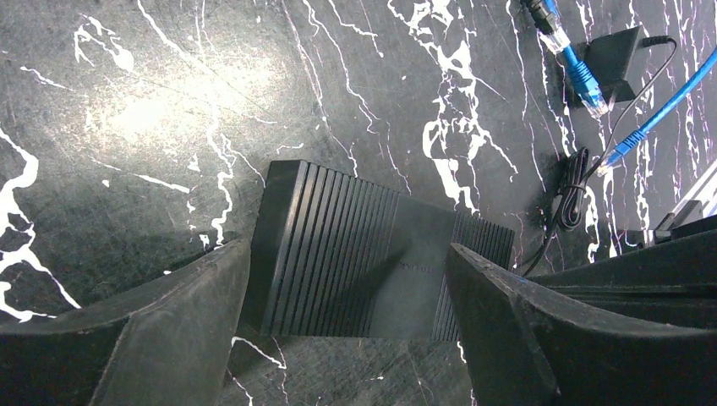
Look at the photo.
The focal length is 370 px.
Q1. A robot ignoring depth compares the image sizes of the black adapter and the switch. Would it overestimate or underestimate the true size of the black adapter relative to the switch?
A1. Underestimate.

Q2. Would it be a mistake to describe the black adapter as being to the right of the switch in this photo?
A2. No.

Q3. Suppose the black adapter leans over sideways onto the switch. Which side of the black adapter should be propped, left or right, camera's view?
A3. Left.

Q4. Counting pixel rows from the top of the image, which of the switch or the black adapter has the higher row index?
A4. The switch.

